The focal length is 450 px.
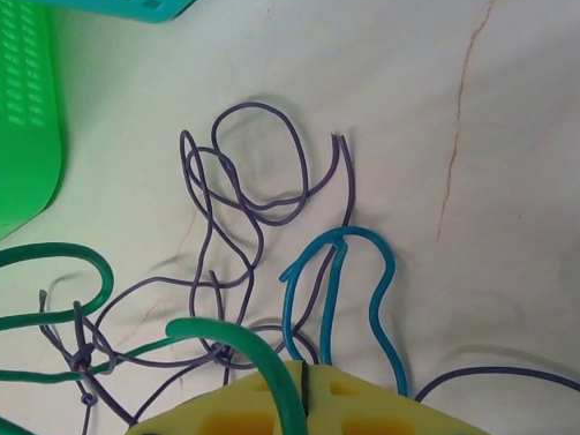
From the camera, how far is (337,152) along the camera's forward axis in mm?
157

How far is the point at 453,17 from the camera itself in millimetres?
138

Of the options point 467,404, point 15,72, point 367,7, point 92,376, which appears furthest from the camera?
point 15,72

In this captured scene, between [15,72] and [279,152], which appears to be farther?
[15,72]

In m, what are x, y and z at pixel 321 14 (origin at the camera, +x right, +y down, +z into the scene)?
(0.012, -0.075, 0.167)

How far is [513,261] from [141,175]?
166mm

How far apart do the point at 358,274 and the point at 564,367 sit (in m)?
0.06

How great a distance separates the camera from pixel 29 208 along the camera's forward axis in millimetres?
246

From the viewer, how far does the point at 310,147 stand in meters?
0.16

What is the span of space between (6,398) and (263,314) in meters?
0.20

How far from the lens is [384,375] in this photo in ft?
0.46

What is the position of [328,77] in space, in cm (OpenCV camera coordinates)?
(1.4, -5.0, 16.3)

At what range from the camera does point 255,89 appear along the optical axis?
0.18 m

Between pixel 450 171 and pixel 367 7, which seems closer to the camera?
pixel 450 171

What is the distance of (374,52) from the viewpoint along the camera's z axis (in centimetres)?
15.3

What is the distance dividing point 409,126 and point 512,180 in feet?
0.12

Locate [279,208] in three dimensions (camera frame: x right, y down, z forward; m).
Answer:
(-0.004, -0.003, 0.170)

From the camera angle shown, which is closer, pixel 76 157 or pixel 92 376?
pixel 92 376

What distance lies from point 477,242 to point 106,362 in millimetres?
177

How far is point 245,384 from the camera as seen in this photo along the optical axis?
0.08 meters

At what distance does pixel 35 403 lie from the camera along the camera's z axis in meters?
0.25

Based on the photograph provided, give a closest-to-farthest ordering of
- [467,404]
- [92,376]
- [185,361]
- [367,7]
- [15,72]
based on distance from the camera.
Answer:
[467,404], [367,7], [185,361], [92,376], [15,72]

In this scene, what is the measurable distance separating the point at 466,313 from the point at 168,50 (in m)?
0.17
